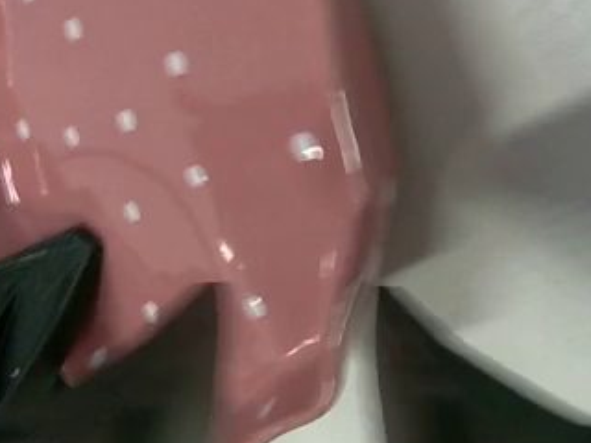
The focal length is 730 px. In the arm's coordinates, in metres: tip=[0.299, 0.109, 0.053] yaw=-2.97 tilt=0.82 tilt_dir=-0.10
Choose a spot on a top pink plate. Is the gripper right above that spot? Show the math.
Top pink plate: pixel (146, 67)
Going straight down, the gripper lands at: (439, 195)
Gap right in the picture ≈ -0.084 m
Gap up in the picture ≈ 0.012 m
Picture right, in the arm's axes = (cos(yaw), sin(yaw)) = (cos(-2.97), sin(-2.97)) = (-0.985, -0.171)
Picture up, in the arm's axes = (-sin(yaw), cos(yaw)) = (0.171, -0.985)
Move = gap right × picture right + gap up × picture up = -0.084 × (-0.985, -0.171) + 0.012 × (0.171, -0.985) = (0.085, 0.003) m
New position = tip + move = (0.299, 0.109) + (0.085, 0.003) = (0.384, 0.112) m
Length of the move = √(0.085² + 0.003²) = 0.085 m
Lined up (within 0.02 m)? 0.085 ≥ 0.02, so no
